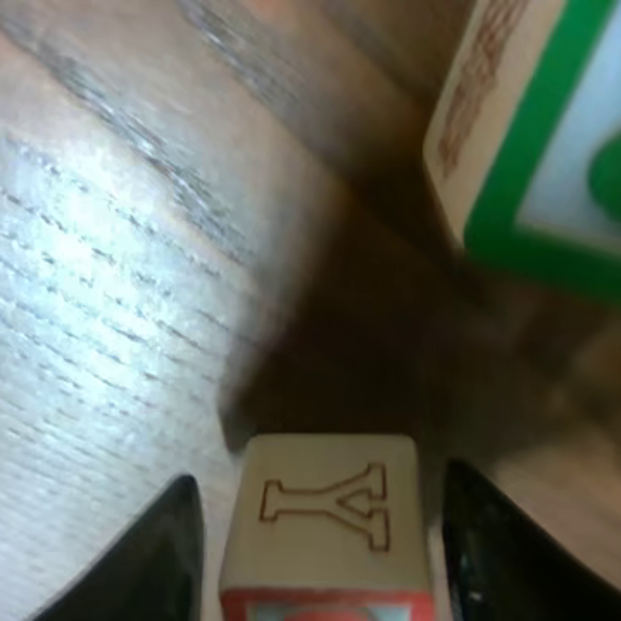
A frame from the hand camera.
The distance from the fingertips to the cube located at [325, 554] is 17 mm.
